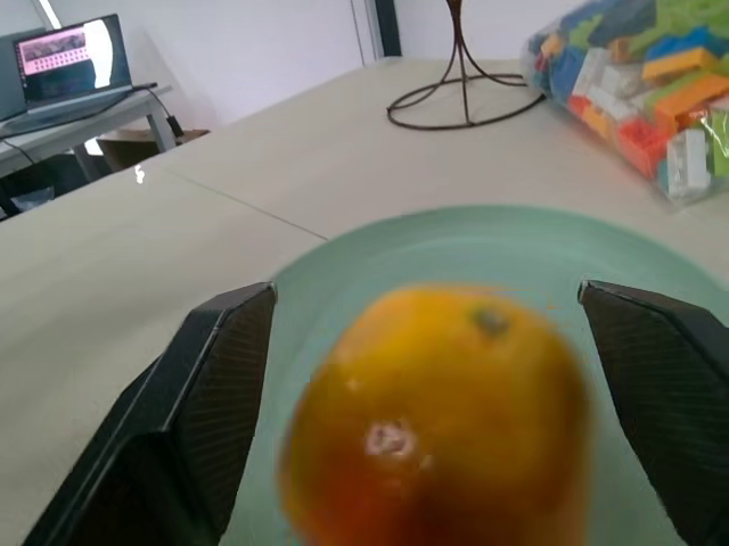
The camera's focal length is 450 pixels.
Compute the depth of the surface at (582, 390) in camera coordinates. In m, please. A rough figure will do. Tell me briefly.
Answer:
Looking through the camera, the surface at (582, 390) is about 0.09 meters away.
Depth reading at the surface at (600, 167) (m)? A rough figure will do. Tell me briefly.
Answer:
From where the picture was taken, the surface at (600, 167) is about 0.27 meters away.
What is the direct line distance between the surface at (582, 390) and the surface at (652, 179) (m)? A rough figure will do. Tell me briefly.
Answer:
Straight-line distance, the surface at (582, 390) to the surface at (652, 179): 0.21 meters.
